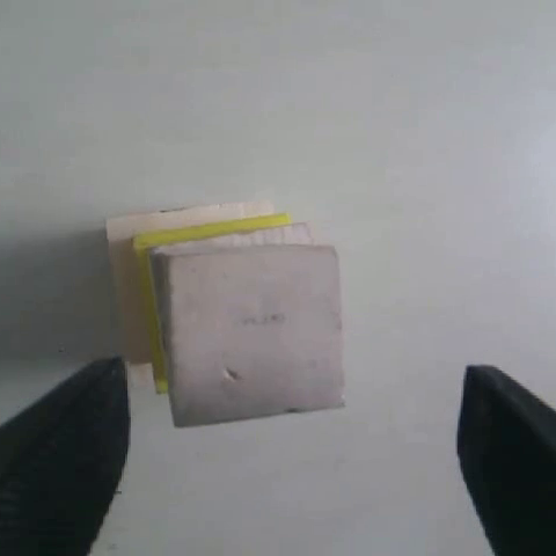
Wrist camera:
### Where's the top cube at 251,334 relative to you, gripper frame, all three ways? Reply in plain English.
1.2 cm left, 0.9 cm up and 1.3 cm forward in the gripper frame.

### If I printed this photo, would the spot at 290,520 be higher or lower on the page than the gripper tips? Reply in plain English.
In the photo, the spot at 290,520 appears lower than the gripper tips.

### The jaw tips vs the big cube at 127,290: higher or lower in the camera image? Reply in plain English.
In the camera image, the jaw tips appear lower than the big cube at 127,290.

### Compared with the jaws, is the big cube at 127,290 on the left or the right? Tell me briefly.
Left, judging by the image.

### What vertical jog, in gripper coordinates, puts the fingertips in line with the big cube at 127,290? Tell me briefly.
It's 3.6 cm down in the gripper's frame.

